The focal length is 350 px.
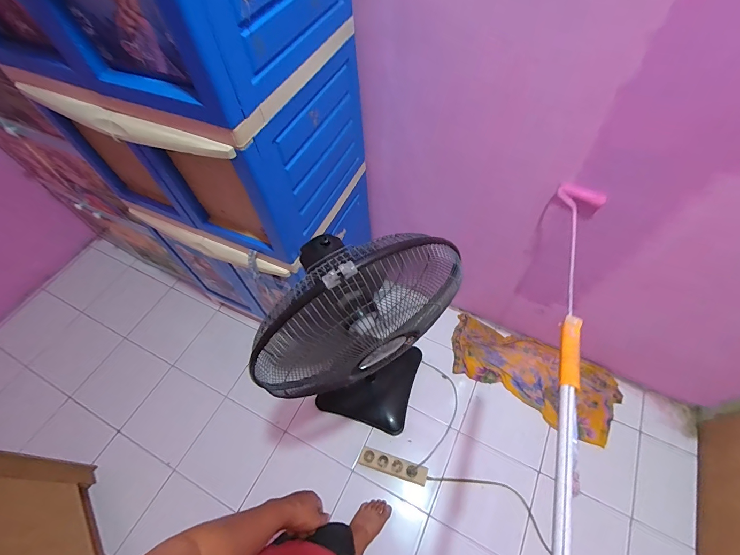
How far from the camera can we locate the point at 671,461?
49.07 inches

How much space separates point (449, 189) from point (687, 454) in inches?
49.31

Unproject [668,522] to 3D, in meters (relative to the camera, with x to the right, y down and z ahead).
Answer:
(0.980, 0.804, 1.163)

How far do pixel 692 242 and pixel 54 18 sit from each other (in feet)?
4.903

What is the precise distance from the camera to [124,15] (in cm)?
54.7

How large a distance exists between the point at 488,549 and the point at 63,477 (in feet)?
4.669

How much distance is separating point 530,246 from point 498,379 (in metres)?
0.582

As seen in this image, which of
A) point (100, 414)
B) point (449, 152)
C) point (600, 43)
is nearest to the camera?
point (600, 43)

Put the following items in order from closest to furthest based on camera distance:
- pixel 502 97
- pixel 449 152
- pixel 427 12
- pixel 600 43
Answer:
pixel 600 43 < pixel 427 12 < pixel 502 97 < pixel 449 152

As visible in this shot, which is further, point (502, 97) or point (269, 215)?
point (502, 97)

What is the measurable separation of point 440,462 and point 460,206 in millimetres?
929

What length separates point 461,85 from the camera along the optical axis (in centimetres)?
93.3

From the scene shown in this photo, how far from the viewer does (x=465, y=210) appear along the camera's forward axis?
123.8cm

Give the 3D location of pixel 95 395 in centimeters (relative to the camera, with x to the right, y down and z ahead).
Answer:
(-119.0, 51.2, 153.6)

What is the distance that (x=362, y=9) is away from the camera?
801 mm

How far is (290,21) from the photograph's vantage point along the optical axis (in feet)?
2.065

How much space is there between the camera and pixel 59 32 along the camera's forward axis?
2.246ft

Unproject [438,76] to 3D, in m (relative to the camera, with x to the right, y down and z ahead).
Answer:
(0.182, -0.533, 0.936)

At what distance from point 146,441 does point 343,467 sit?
0.801m

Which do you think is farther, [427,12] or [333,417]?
[333,417]

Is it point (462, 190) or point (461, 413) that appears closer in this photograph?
point (462, 190)

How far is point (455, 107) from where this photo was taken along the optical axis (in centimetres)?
99.6

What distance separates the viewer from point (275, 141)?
71.2 centimetres
